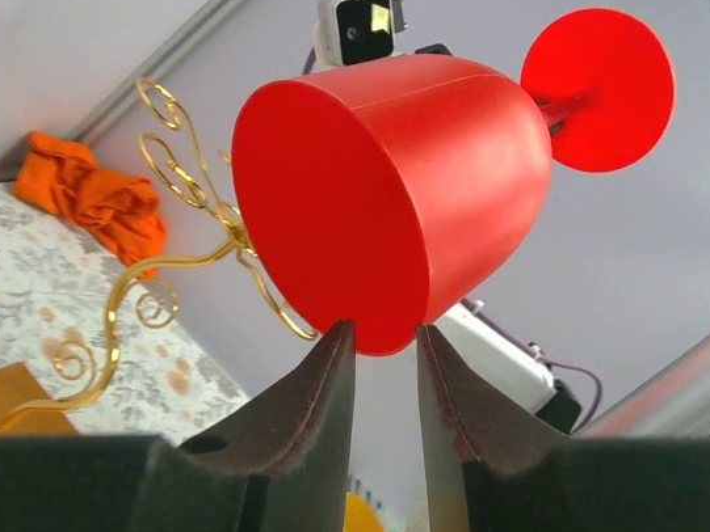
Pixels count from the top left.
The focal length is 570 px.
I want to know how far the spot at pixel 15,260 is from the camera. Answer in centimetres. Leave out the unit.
71.2

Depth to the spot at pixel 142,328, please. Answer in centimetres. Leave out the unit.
83.0

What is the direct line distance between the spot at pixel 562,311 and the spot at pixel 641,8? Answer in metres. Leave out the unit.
0.488

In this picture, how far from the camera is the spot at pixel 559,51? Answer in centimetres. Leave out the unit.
25.3

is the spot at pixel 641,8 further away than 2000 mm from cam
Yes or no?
No.

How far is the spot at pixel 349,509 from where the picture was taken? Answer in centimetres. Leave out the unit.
62.5

